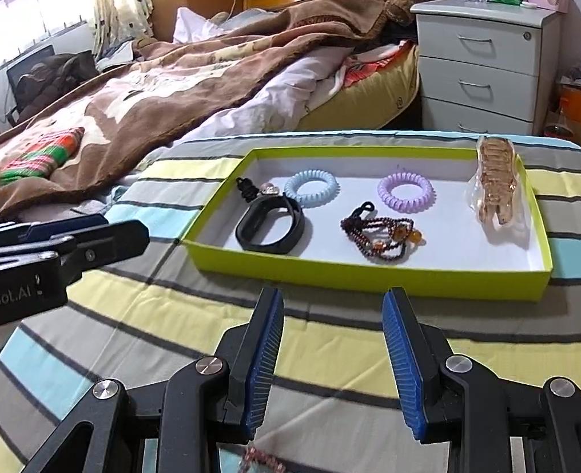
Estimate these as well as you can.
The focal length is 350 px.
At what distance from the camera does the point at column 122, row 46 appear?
215.1 centimetres
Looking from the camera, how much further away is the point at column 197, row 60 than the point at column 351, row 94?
37.3 centimetres
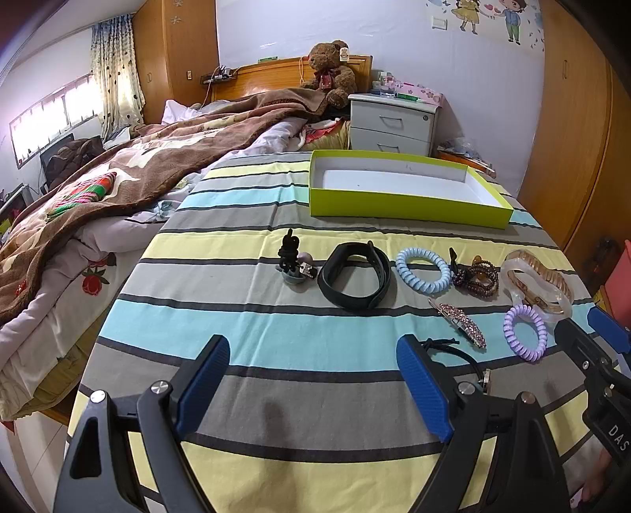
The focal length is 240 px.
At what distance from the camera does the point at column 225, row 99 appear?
164.3 centimetres
